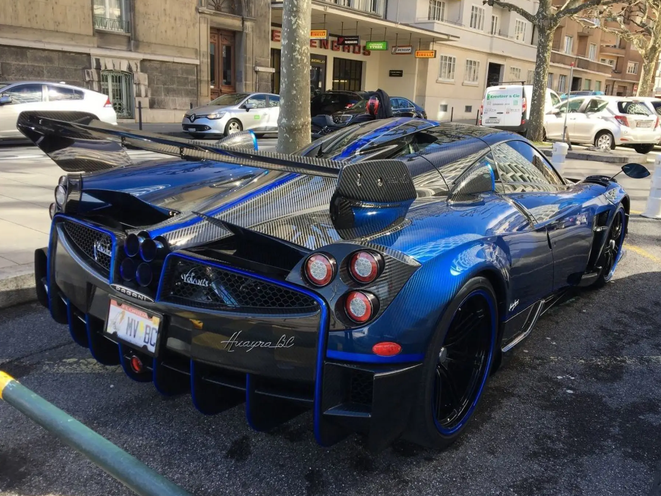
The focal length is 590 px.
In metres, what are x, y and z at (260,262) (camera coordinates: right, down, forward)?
(-0.28, 0.06, 2.34)

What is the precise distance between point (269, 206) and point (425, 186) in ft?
2.68

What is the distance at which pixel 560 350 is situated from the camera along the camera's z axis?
3796 mm

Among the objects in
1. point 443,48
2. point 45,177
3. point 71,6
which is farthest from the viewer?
point 443,48

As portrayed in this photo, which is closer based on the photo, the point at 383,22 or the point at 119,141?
the point at 119,141

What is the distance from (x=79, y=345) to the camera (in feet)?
11.4

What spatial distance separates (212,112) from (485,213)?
561 inches

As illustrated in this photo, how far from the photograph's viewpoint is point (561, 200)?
375 cm

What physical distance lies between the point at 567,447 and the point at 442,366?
30.1 inches

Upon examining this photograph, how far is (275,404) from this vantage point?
2266 mm

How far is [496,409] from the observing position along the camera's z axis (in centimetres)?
302

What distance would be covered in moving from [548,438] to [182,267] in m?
1.87

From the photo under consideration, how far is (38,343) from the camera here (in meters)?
3.58

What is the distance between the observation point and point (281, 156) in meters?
2.41

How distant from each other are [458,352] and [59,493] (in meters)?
1.71

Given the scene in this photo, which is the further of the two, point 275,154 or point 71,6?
point 71,6

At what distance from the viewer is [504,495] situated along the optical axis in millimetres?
2346

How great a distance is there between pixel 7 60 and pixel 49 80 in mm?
1260

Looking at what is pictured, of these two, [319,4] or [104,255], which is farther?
[319,4]

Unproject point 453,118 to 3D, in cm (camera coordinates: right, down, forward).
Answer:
(747, -786, 3567)

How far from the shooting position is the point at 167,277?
2335 mm

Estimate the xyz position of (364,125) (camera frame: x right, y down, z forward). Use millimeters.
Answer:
(222, -792, 3792)

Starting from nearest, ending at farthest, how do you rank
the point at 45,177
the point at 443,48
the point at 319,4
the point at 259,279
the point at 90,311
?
the point at 259,279 < the point at 90,311 < the point at 45,177 < the point at 319,4 < the point at 443,48
